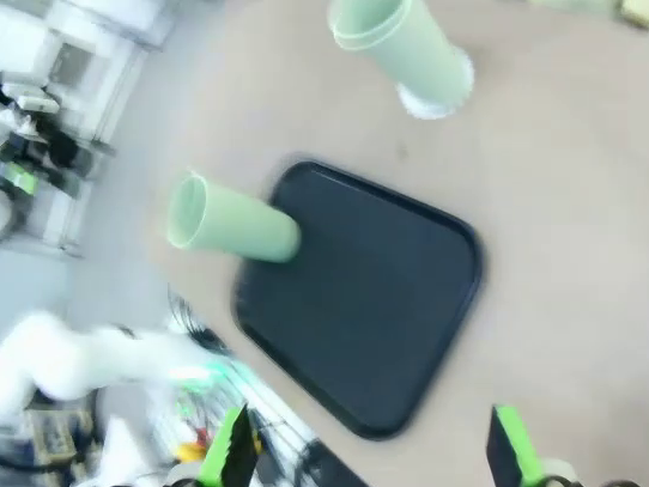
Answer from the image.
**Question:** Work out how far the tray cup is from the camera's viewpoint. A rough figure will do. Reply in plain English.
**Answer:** The range from the camera to the tray cup is 47 centimetres.

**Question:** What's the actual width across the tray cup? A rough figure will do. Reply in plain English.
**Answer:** The real width of the tray cup is roughly 7 centimetres.

